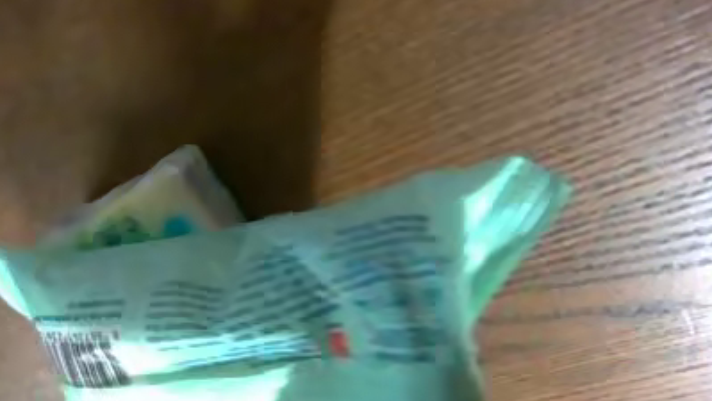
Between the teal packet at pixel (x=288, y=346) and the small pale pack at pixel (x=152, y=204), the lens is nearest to the teal packet.
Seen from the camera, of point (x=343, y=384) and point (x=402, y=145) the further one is point (x=402, y=145).
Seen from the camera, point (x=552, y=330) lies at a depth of 16.8 centimeters.
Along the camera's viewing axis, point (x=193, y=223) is 13.5 centimeters out.
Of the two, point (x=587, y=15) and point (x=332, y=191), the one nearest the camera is point (x=587, y=15).
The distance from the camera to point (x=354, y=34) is 14.0 centimeters.
